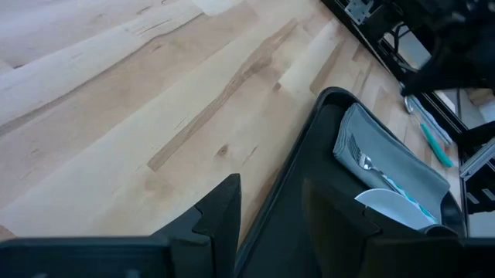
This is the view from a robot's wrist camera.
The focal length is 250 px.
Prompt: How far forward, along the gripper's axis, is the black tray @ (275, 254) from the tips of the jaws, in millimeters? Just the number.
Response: 108

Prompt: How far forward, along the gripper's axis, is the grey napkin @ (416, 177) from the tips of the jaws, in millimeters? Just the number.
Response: 291

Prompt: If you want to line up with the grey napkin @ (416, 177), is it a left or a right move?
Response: right

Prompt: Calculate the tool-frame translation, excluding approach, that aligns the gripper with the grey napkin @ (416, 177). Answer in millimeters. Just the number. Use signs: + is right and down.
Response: (281, 153)

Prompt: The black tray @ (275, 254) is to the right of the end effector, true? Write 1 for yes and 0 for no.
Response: 1

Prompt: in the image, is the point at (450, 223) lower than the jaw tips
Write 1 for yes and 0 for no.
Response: 1

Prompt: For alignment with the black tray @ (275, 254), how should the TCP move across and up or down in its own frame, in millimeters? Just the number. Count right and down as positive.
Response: (17, 144)

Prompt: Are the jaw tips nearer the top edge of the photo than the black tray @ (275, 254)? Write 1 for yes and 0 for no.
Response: 1

